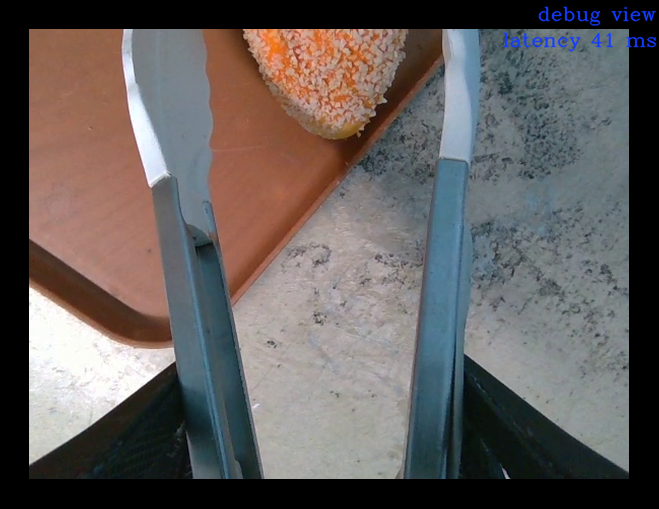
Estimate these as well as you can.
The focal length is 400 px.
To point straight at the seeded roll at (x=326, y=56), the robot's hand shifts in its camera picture up.
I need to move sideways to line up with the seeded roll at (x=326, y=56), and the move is 1 mm to the right.
